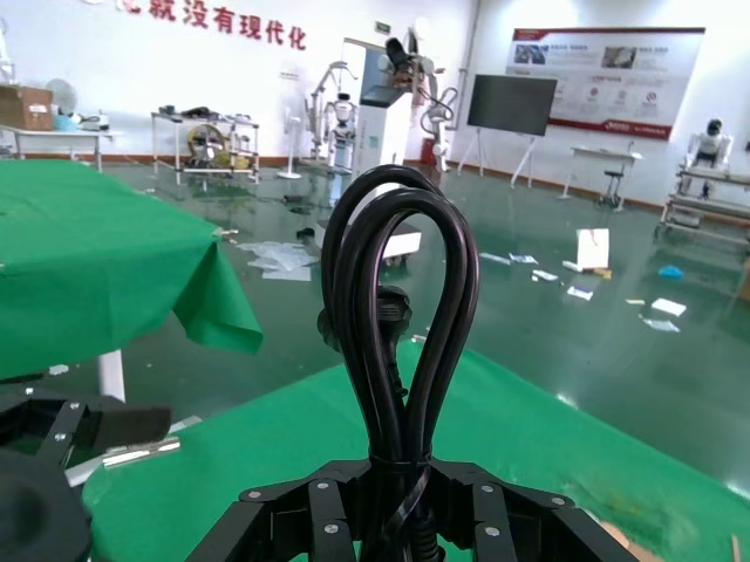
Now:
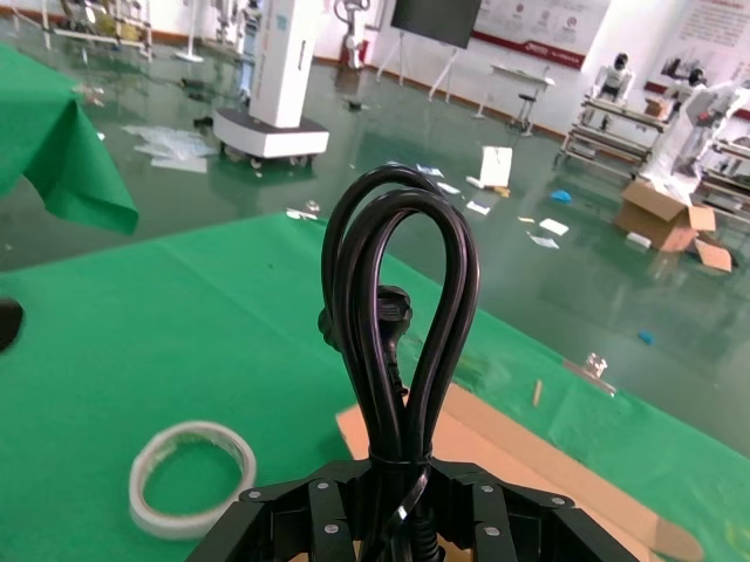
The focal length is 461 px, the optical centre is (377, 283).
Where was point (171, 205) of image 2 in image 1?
[281, 314]
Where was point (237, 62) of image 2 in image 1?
[329, 174]
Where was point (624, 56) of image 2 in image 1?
[717, 122]
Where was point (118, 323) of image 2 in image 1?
[283, 480]
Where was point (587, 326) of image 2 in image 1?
[733, 421]
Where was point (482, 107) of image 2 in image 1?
[567, 187]
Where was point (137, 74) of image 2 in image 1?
[246, 195]
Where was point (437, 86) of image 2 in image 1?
[518, 172]
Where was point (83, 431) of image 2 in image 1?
out of view
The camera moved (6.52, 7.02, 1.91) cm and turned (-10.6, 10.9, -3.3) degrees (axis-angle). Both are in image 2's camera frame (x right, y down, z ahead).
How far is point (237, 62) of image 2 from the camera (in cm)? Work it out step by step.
In image 1: (329, 174)
Lens distortion: small
Corrected for the turn = (329, 174) rotated by (10.6, -10.9, 3.3) degrees = (241, 66)
Parallax in x = 241 − 237 = 4 px, too small to triangulate
Estimated depth ≈ 576.8 cm
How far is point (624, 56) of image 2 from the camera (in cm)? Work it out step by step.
In image 1: (717, 122)
Lens distortion: small
Corrected for the turn = (717, 122) rotated by (10.6, -10.9, 3.3) degrees = (627, 62)
Parallax in y = 62 − 56 = 6 px, too small to triangulate
Estimated depth ≈ 588.3 cm
